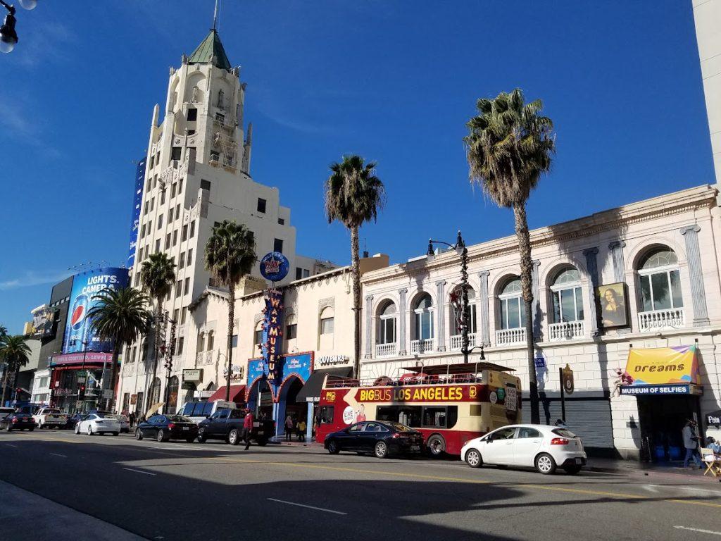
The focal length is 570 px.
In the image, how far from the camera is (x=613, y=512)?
30.9 feet

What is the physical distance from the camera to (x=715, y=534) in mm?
7918

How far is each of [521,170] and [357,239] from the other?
489 inches

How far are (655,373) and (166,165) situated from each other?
6008 cm

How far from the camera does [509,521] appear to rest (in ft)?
27.4

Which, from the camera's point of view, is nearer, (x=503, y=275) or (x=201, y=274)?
(x=503, y=275)

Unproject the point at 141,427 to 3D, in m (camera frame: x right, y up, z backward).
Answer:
(-11.53, -8.30, -29.81)

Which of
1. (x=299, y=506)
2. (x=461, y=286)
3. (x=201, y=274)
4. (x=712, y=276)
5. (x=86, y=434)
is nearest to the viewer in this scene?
(x=299, y=506)

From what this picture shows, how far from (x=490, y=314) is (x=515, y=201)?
6.43 meters

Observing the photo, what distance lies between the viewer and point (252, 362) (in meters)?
43.1

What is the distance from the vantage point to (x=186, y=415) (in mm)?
33844

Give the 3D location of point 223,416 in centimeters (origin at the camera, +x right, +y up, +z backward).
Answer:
(-717, -764, -2958)

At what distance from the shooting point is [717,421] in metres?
20.3

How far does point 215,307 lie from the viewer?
48781 millimetres

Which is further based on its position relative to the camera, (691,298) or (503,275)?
(503,275)

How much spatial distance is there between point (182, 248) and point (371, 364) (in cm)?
3182

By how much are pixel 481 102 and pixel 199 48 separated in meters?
63.7

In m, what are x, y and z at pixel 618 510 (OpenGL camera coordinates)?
(4.40, -4.09, -9.63)

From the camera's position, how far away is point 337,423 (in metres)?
27.7

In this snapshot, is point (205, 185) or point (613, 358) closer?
point (613, 358)

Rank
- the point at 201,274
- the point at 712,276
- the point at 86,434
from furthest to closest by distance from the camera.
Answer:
the point at 201,274 > the point at 86,434 > the point at 712,276

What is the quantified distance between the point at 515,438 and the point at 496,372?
5052 millimetres

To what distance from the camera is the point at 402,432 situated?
21891mm
